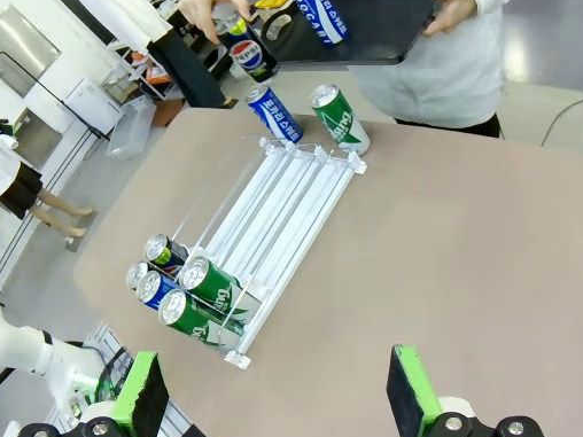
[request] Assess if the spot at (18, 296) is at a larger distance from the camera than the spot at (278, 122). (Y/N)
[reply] Y
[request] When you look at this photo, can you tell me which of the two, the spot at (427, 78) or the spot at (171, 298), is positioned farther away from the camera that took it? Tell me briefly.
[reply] That would be the spot at (427, 78).
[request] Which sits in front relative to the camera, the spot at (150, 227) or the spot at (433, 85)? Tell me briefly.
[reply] The spot at (433, 85) is closer to the camera.
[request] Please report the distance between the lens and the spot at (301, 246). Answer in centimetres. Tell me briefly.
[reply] That's 69.6 cm.
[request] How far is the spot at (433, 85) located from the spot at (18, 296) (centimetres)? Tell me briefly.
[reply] It's about 405.5 cm.
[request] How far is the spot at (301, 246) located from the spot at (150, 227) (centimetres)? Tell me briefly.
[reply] ~53.2 cm
